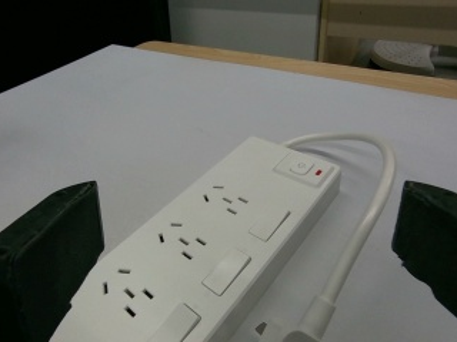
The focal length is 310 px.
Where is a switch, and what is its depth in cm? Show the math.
Pixel: (233, 262)
Edge pixels: (210, 290), (241, 253)
Apparent span = sqrt((241 - 210)^2 + (290 - 253)^2) = 48 px
True span ≈ 2.8 cm
Depth = focal length * true span / apparent span = 310 * 2.8 / 48 = 18.1 cm
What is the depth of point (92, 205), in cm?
8.7
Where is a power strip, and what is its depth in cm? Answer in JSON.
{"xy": [174, 288], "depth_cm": 17.1}
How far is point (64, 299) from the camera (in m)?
0.07
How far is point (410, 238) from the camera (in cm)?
8.4
